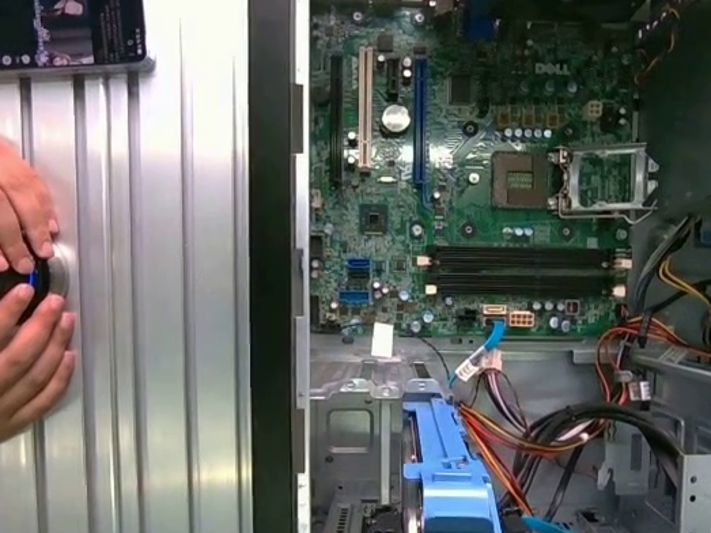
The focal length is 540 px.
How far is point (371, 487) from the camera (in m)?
0.429
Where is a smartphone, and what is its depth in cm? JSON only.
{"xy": [27, 33], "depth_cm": 38.7}
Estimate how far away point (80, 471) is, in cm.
42.4
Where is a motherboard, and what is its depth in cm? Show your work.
Pixel: (481, 169)
Edges: (477, 333), (482, 28)
Size in the image = √((482 − 477)² + (333 − 28)²) = 305 px
Physical size ≈ 22.3 cm
Distance from the camera = focal length × physical size / size in the image = 540 × 22.3 / 305 = 39.5 cm
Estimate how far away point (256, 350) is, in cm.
24.9
